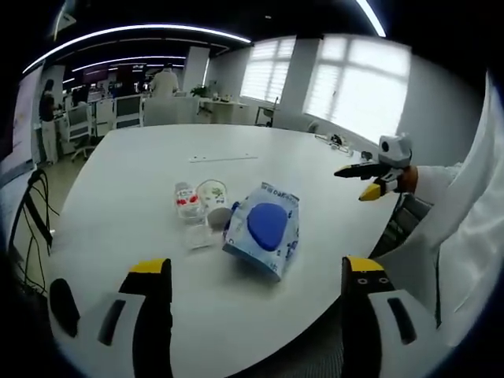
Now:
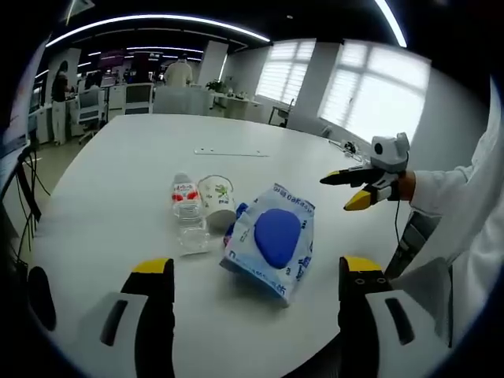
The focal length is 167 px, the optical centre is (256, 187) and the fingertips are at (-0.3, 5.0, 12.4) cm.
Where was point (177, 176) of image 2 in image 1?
[178, 185]
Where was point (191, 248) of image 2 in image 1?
[197, 242]
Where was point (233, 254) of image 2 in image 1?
[232, 241]
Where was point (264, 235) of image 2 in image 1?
[255, 225]
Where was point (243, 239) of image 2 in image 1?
[238, 229]
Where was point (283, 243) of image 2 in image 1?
[272, 231]
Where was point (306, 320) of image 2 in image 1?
[299, 293]
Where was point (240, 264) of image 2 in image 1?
[238, 248]
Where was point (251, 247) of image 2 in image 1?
[246, 235]
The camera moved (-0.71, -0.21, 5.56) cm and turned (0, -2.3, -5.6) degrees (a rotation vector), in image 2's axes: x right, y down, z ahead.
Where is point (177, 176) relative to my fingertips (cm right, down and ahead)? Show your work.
Same point in image 1: (178, 185)
Lens distortion: too large to triangulate
Depth by eye: about 31.3 cm
Right of the camera: about -16.1 cm
Down from the camera: about -2.2 cm
Offset = (right, down, depth) - fingertips = (-16.1, -2.2, 31.3) - (-0.3, 5.0, 12.4) = (-15.8, -7.2, 18.9) cm
If I closed now, would that point be between the fingertips? no
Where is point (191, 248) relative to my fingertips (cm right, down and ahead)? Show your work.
Same point in image 1: (197, 242)
Lens distortion: too large to triangulate
Depth by eye: about 22.4 cm
Right of the camera: about -9.7 cm
Down from the camera: about 9.1 cm
Offset = (right, down, depth) - fingertips = (-9.7, 9.1, 22.4) - (-0.3, 5.0, 12.4) = (-9.4, 4.1, 10.0) cm
If I closed now, would that point be between the fingertips? no
